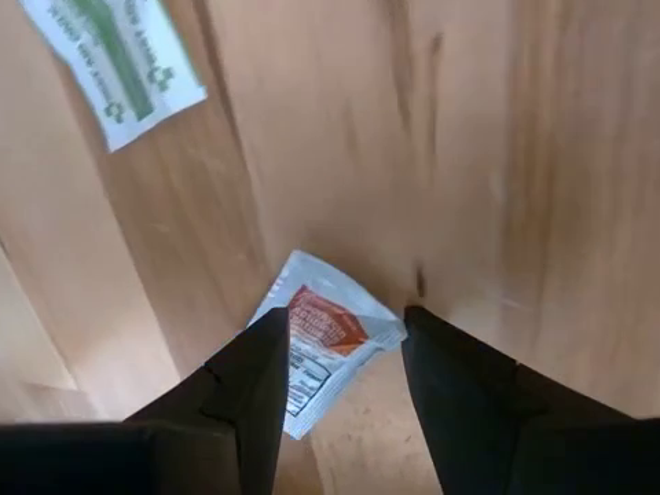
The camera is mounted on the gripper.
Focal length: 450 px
In the photo, does the printed white packet at pixel column 345, row 327 lie right or left of the green-and-white packet at pixel column 113, row 39?
Answer:
Right.
With respect to the picture, does the green-and-white packet at pixel column 113, row 39 head down or up to reach the printed white packet at pixel column 345, row 327?
Answer:
Down.
